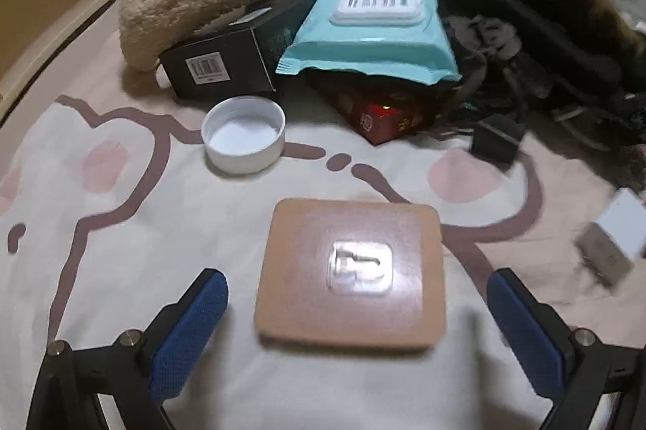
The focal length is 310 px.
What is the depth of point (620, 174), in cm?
16.9
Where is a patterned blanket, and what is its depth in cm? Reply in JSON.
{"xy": [106, 256], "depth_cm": 12.7}
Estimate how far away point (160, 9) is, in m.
0.157
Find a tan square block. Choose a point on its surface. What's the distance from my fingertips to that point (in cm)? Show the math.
Where the fingertips would meet: at (354, 264), depth ≈ 13.1 cm
Tan square block: at (353, 274), depth ≈ 12.2 cm
Ahead = object depth − fingertip depth = 12.2 − 13.1 = -0.9 cm
Right of the fingertips ≈ 0.0 cm
Down from the fingertips ≈ 0.2 cm
Distance = √(ahead² + right² + down²) = √((-0.9)² + 0.0² + 0.2²) = 0.9 cm
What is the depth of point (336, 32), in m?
0.180
